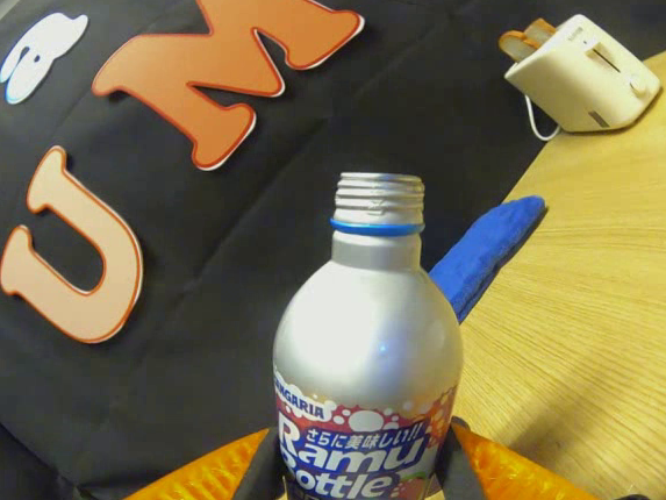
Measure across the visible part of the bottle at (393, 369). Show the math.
True size: about 5.2 cm
Opposite edges: (273, 369), (460, 369)
Size in the image = 460 - 273 = 187 px
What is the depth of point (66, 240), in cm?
44.0
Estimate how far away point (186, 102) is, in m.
0.436
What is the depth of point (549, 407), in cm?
20.6
